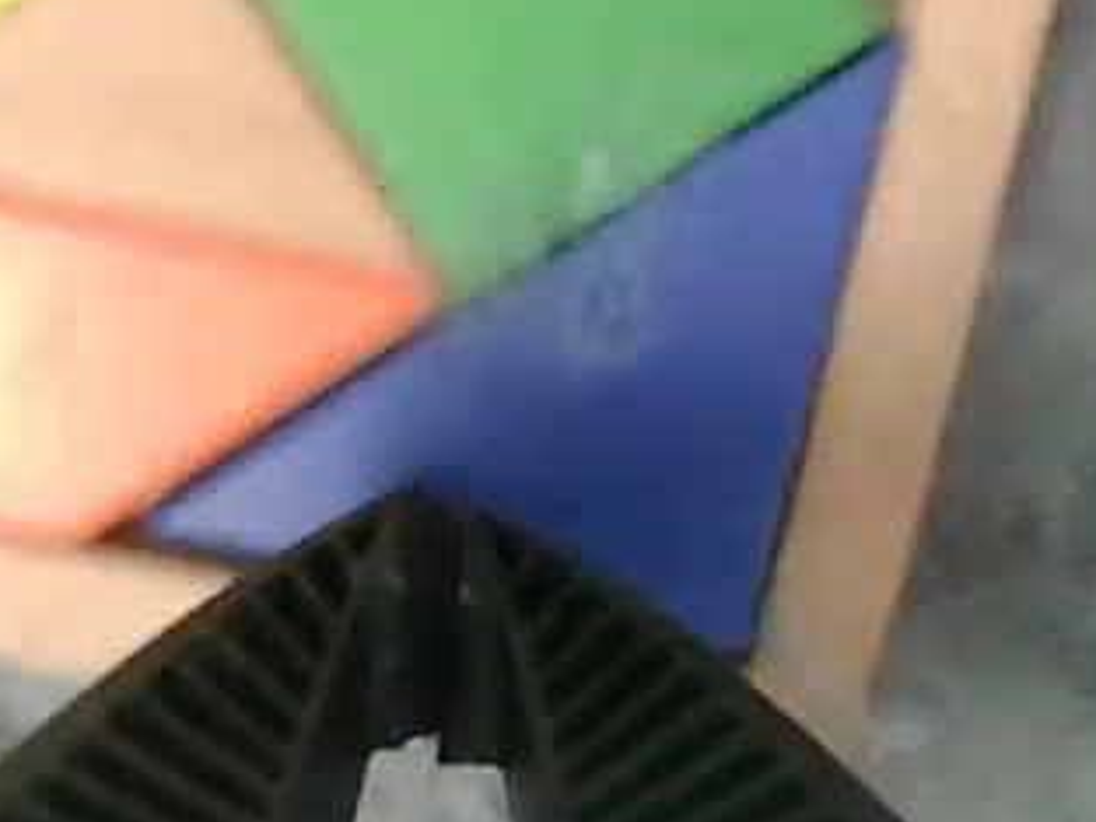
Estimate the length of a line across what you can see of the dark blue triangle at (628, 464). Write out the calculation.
Real size ≈ 3.4 cm
Edges: (511, 278), (747, 651)
Size in the image = √((747 - 511)² + (651 - 278)²) = 441 px
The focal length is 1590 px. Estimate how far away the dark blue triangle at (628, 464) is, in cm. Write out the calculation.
Distance from the camera = focal length × real size / size in the image = 1590 × 3.4 / 441 = 12.3 cm
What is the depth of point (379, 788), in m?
0.135
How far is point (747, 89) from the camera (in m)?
0.114
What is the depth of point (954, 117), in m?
0.114
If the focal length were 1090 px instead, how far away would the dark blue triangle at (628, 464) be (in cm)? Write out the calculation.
Distance from the camera = focal length × real size / size in the image = 1090 × 3.4 / 441 = 8.4 cm
